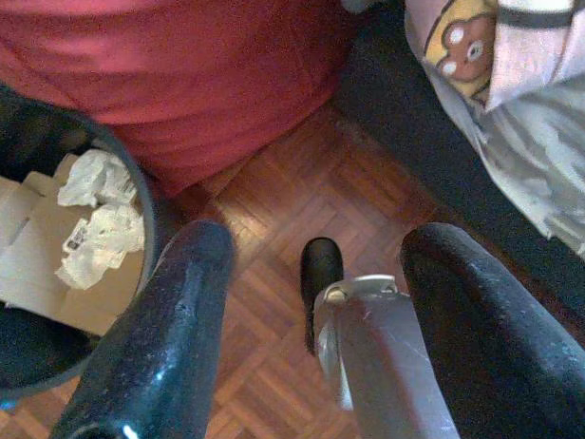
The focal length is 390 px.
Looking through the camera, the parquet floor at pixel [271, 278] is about 0.641 m away.
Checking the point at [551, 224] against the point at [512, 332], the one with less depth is the point at [512, 332].
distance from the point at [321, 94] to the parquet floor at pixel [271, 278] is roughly 0.308 m
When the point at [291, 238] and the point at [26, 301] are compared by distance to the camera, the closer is the point at [26, 301].
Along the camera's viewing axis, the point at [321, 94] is 0.606 m out.
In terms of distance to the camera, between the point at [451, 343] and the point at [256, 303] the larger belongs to the point at [256, 303].
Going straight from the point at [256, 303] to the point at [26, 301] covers 0.320 m.
